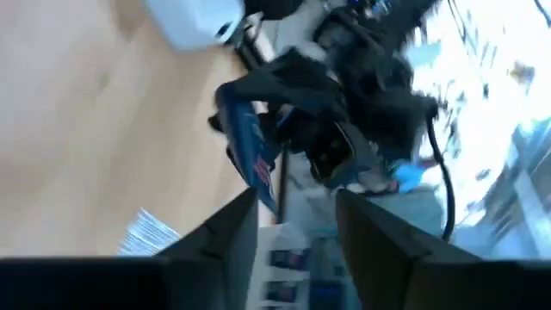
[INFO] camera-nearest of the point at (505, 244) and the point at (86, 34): The point at (86, 34)
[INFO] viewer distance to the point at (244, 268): 7.8 centimeters
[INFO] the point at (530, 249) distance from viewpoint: 341.6 centimeters
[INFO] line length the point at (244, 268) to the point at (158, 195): 32.8 centimeters
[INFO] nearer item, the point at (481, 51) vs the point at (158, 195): The point at (158, 195)
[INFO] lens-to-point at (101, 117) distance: 31.1 centimeters
